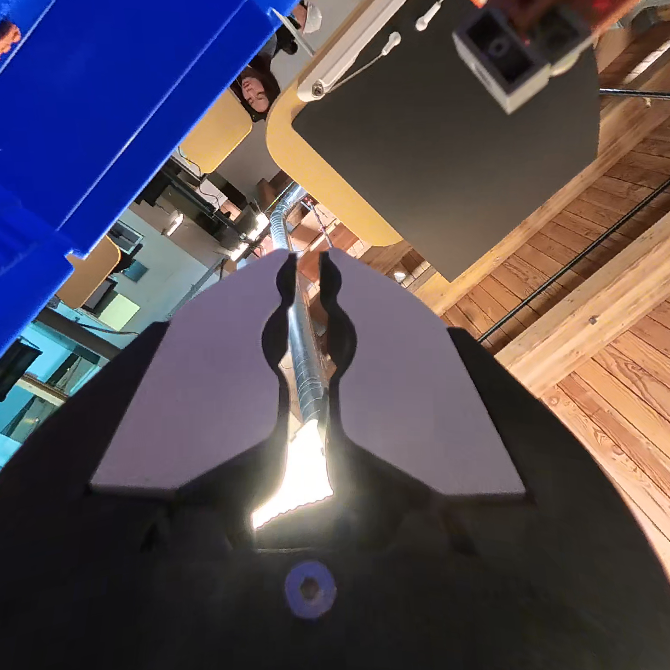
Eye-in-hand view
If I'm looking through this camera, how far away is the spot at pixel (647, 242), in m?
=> 2.506 metres
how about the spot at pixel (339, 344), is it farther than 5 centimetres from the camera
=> yes
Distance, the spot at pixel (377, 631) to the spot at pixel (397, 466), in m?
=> 0.023 metres
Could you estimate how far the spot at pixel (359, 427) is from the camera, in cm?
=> 7.6 centimetres
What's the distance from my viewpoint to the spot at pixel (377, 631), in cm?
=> 5.1 centimetres
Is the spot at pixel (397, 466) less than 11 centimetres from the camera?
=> yes
